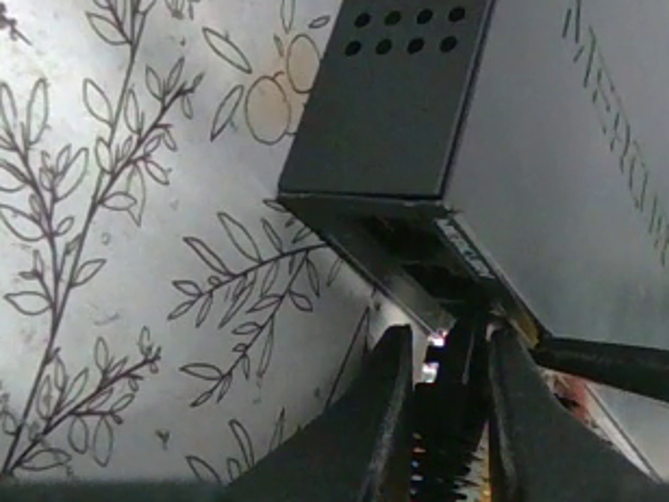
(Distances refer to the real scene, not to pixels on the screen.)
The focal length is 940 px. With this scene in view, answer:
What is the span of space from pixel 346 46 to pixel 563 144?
0.133 feet

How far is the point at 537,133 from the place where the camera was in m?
0.138

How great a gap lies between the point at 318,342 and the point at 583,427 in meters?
0.050

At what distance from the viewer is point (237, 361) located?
0.404 ft

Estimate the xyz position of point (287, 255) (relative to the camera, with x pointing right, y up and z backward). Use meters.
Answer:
(-0.006, 0.000, -0.131)

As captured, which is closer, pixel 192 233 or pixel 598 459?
pixel 598 459

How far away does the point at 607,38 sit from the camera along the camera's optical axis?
16.6 centimetres

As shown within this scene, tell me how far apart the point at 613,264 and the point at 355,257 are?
2.45 inches

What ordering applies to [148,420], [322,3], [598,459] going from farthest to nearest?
[322,3] > [148,420] > [598,459]

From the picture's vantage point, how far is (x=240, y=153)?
120mm

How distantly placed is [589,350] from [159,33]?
7.6 centimetres

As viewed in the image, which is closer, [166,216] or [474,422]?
[166,216]

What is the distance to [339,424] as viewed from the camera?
10.2 centimetres

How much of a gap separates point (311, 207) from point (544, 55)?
44 millimetres

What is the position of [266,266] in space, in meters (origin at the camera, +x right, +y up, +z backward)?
(-0.009, -0.002, -0.126)

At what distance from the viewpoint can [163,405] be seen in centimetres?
11.2

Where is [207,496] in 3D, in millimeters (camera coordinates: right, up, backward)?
(-5, -10, -39)

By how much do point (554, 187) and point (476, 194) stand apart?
1.19 inches

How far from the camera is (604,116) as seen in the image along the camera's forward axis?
168 mm

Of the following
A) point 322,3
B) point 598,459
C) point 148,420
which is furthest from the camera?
point 322,3

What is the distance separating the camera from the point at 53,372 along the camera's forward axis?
0.098 metres

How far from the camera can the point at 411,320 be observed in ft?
0.523
